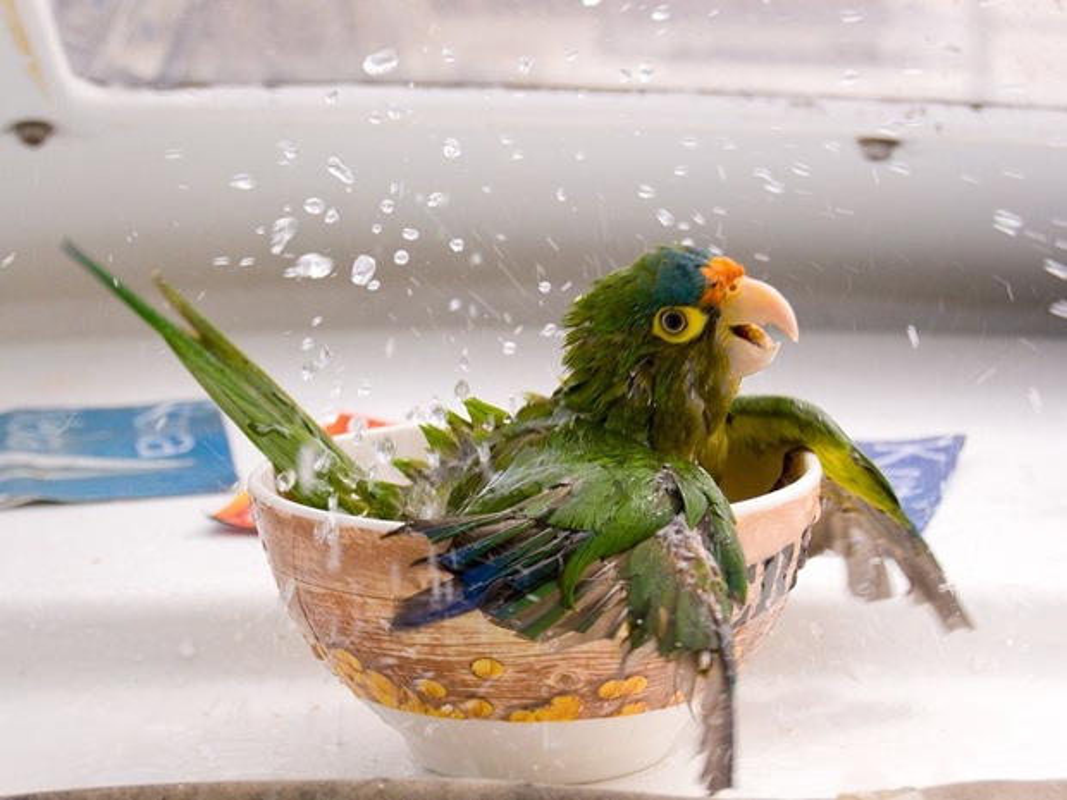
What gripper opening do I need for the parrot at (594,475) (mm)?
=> 91 millimeters
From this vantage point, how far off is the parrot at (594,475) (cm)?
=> 49.3 centimeters
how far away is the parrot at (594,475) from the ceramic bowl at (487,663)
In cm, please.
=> 4.9 centimeters
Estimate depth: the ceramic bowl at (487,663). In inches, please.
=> 19.7 inches
